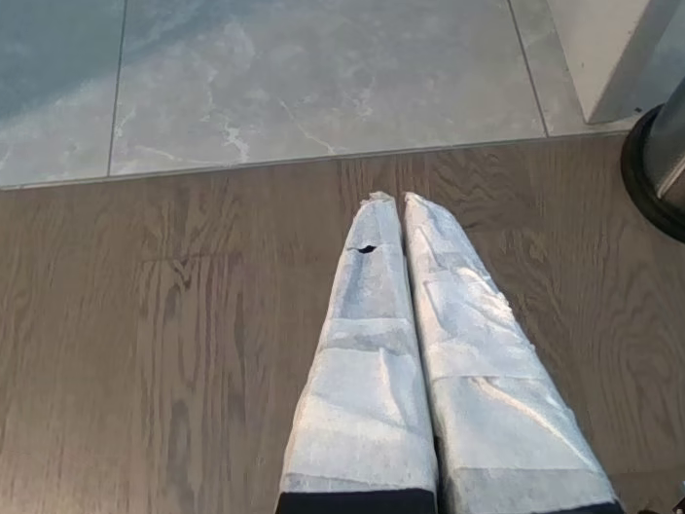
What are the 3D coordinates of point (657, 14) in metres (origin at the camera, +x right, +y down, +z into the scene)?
(0.352, -0.272, 0.701)

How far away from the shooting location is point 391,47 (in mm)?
958

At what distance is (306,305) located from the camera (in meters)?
0.778

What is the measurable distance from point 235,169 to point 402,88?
271 mm

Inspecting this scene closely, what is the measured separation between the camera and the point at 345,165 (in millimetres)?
865

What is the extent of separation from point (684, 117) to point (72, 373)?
0.772 meters

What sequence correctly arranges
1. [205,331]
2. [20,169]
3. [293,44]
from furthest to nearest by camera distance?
1. [293,44]
2. [20,169]
3. [205,331]

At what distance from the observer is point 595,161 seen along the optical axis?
859mm

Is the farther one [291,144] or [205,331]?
[291,144]

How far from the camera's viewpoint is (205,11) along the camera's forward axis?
3.281 feet

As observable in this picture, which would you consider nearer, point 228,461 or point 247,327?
point 228,461

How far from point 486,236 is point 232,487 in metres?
0.428

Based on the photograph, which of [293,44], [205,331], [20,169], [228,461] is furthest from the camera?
[293,44]

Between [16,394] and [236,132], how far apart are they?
1.432 feet

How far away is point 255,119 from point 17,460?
0.525 metres

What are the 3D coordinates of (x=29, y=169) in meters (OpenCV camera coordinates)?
(-0.435, -0.121, 0.872)

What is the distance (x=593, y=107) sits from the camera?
0.858m

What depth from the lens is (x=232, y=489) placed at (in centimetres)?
68.8

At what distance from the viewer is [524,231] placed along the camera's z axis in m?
0.815

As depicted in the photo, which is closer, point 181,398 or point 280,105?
point 181,398

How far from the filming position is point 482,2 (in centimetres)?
99.5

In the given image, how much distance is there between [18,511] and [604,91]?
858mm

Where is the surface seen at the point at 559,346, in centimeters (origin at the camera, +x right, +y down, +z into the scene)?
(25.5, 10.5, 74.7)
